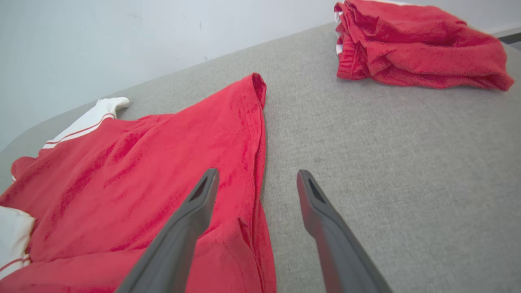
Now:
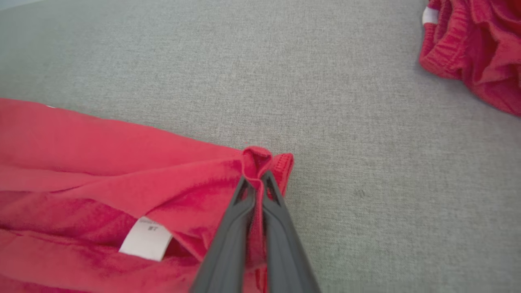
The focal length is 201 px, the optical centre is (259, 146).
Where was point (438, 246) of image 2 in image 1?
[382, 177]
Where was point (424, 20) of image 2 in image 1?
[337, 52]
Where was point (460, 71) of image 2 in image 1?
[362, 72]
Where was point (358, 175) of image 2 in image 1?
[314, 149]
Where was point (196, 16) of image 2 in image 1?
[191, 91]
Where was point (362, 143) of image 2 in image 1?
[312, 131]
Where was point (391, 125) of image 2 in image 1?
[329, 116]
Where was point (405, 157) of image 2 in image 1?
[342, 131]
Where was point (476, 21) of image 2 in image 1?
[355, 41]
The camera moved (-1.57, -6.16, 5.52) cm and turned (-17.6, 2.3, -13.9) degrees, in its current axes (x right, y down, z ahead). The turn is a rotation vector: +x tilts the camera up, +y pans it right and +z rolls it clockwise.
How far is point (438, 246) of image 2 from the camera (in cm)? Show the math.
In image 1: (382, 177)
Lens distortion: too large to triangulate
Depth ≈ 11.3 cm
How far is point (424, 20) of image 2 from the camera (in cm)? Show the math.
In image 1: (337, 52)
Lens distortion: too large to triangulate
Depth ≈ 17.0 cm
